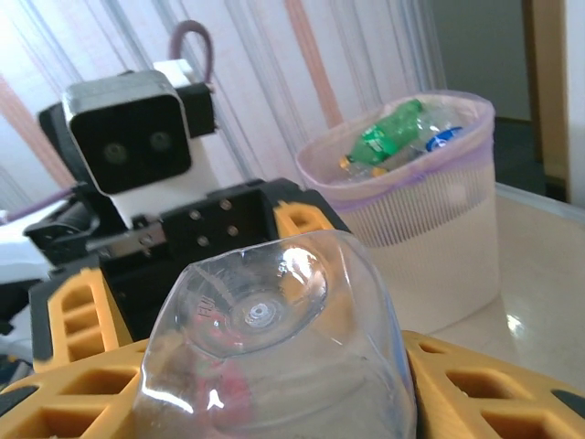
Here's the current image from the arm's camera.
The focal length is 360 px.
<question>Where should a robot be, left or right of the pale pink ribbed bin near (x=423, y=217), to push it away from the side edge of the picture it's nearest?</question>
<answer>Right.</answer>
<question>Which half of the photo could be discarded by mistake without losing the pale pink ribbed bin near (x=423, y=217), right or left?</question>
<answer>Left.</answer>
